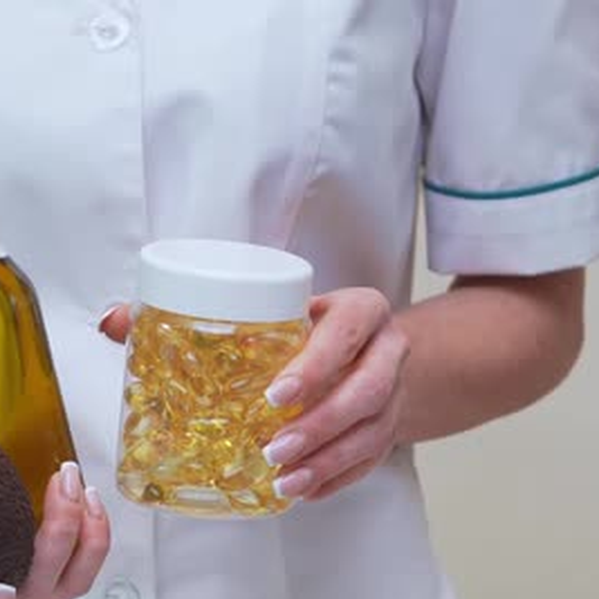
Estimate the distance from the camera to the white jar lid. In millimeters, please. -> The camera is 1149 mm from the white jar lid.
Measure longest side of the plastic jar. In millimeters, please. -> That's around 108 mm.
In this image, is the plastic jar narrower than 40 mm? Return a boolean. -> false
